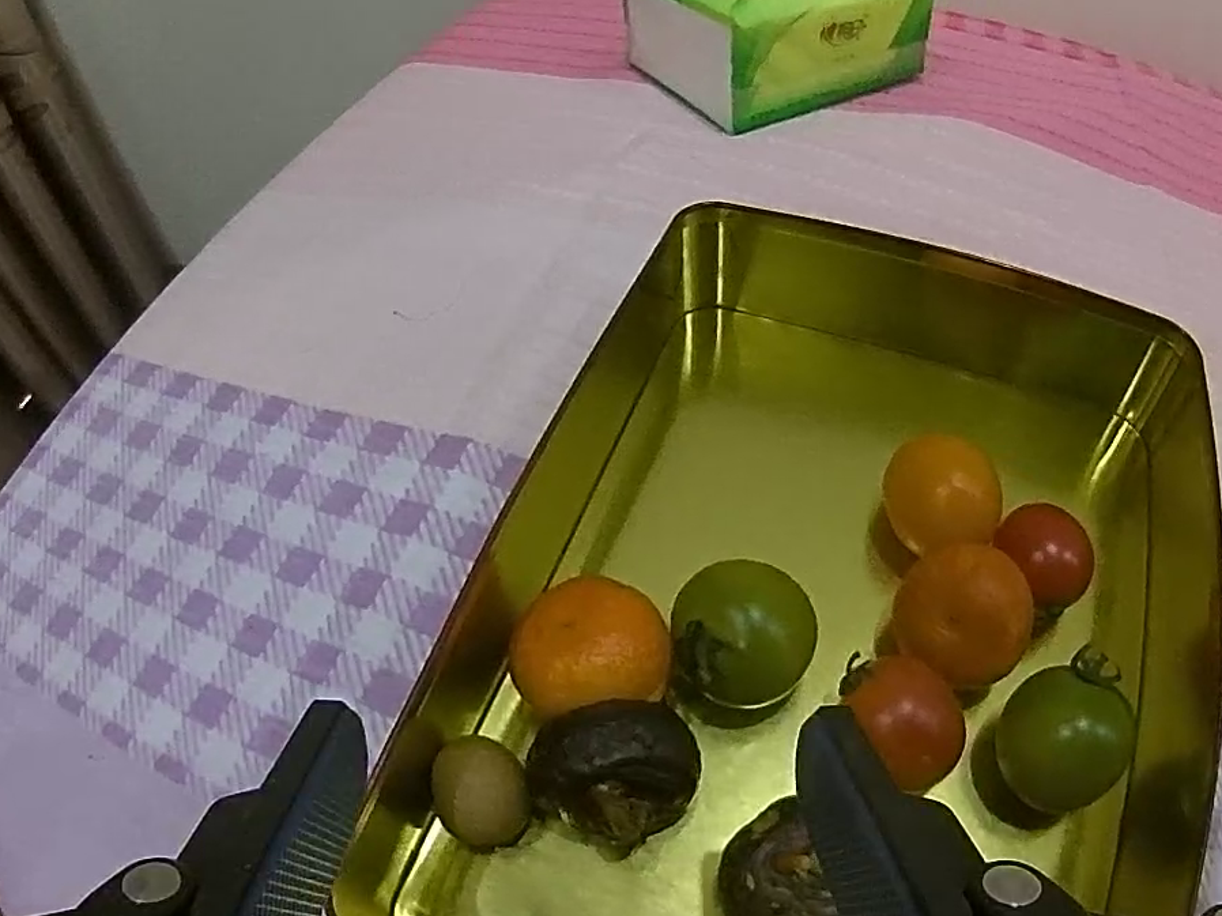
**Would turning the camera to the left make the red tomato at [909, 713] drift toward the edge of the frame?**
yes

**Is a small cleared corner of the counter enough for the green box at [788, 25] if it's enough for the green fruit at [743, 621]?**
no

